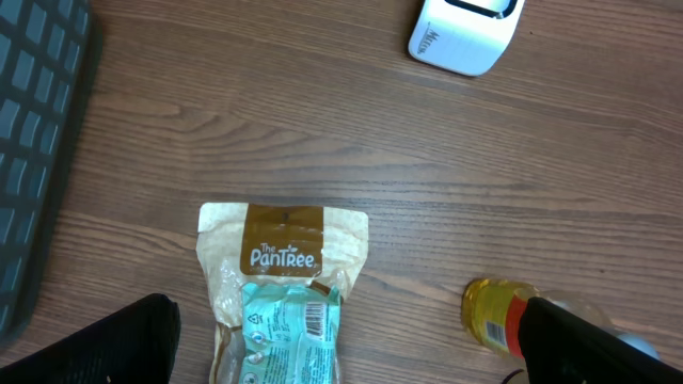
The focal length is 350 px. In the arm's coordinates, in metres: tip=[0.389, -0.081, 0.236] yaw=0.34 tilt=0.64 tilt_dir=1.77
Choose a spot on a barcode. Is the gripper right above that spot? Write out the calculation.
Barcode: pixel (316, 308)
Where the gripper would land: (314, 273)
Gap right in the image ~ 0.002 m
Gap up in the image ~ -0.026 m
Image right, in the arm's axes = (cos(yaw), sin(yaw)) = (cos(0.34), sin(0.34)) = (0.943, 0.333)
Image up, in the arm's axes = (-sin(yaw), cos(yaw)) = (-0.333, 0.943)
Move = gap right * image right + gap up * image up = 0.002 * (0.943, 0.333) + (-0.026) * (-0.333, 0.943) = (0.011, -0.024) m
Target = tip + move = (0.389, -0.081) + (0.011, -0.024) = (0.400, -0.105) m
Length of the move = sqrt(0.011**2 + (-0.024)**2) = 0.026 m
Lined up (within 0.02 m)? 0.026 >= 0.02, so no
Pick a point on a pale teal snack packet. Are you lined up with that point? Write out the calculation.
Pale teal snack packet: pixel (290, 326)
Where the gripper would land: (314, 273)
Gap right in the image ~ -0.018 m
Gap up in the image ~ -0.040 m
Image right, in the arm's axes = (cos(yaw), sin(yaw)) = (cos(0.34), sin(0.34)) = (0.943, 0.333)
Image up, in the arm's axes = (-sin(yaw), cos(yaw)) = (-0.333, 0.943)
Move = gap right * image right + gap up * image up = -0.018 * (0.943, 0.333) + (-0.040) * (-0.333, 0.943) = (-0.004, -0.044) m
Target = tip + move = (0.389, -0.081) + (-0.004, -0.044) = (0.385, -0.125) m
Length of the move = sqrt((-0.004)**2 + (-0.044)**2) = 0.044 m
Lined up (within 0.02 m)? 0.044 >= 0.02, so no
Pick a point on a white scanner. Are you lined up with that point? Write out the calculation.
White scanner: pixel (463, 31)
Where the gripper would land: (314, 273)
Gap right in the image ~ 0.133 m
Gap up in the image ~ 0.223 m
Image right, in the arm's axes = (cos(yaw), sin(yaw)) = (cos(0.34), sin(0.34)) = (0.943, 0.333)
Image up, in the arm's axes = (-sin(yaw), cos(yaw)) = (-0.333, 0.943)
Move = gap right * image right + gap up * image up = 0.133 * (0.943, 0.333) + 0.223 * (-0.333, 0.943) = (0.051, 0.255) m
Target = tip + move = (0.389, -0.081) + (0.051, 0.255) = (0.440, 0.174) m
Length of the move = sqrt(0.051**2 + 0.255**2) = 0.260 m
Lined up (within 0.02 m)? 0.260 >= 0.02, so no
